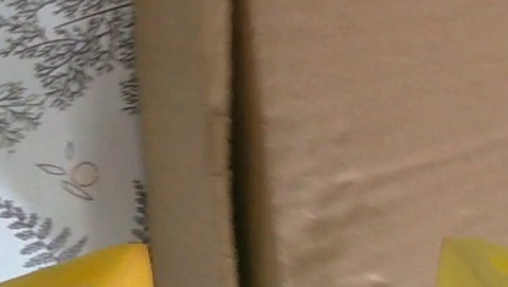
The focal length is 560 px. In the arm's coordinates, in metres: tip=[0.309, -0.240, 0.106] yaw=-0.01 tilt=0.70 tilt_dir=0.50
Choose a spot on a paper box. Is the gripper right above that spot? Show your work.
Paper box: pixel (422, 26)
Where the gripper would land: (186, 196)
Error right in the image ≈ 0.062 m
Error up in the image ≈ 0.037 m
Image right, in the arm's axes = (cos(yaw), sin(yaw)) = (cos(-0.01), sin(-0.01)) = (1.000, -0.010)
Image up, in the arm's axes = (-sin(yaw), cos(yaw)) = (0.010, 1.000)
Move = error right × image right + error up × image up = 0.062 × (1.000, -0.010) + 0.037 × (0.010, 1.000) = (0.062, 0.036) m
New position = tip + move = (0.309, -0.240) + (0.062, 0.036) = (0.371, -0.204) m
Length of the move = √(0.062² + 0.036²) = 0.072 m
Lined up (within 0.02 m)? 0.072 ≥ 0.02, so no
